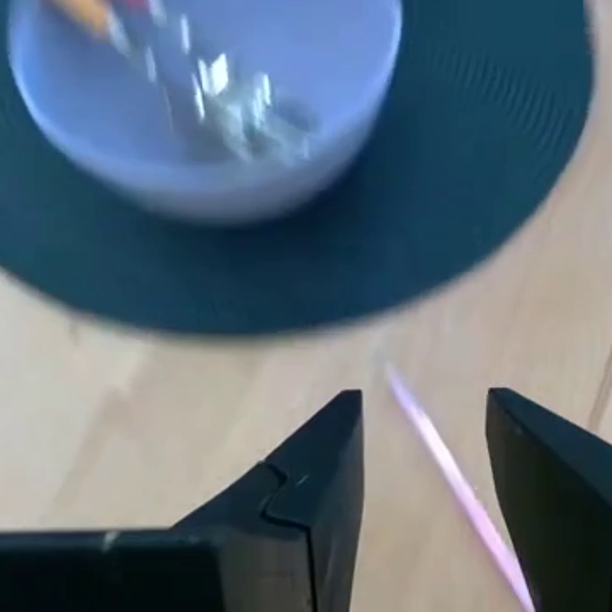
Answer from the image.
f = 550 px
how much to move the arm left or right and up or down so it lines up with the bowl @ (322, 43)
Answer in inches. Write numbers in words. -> one inch left; three inches up
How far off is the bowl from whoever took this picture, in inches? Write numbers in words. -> ten inches
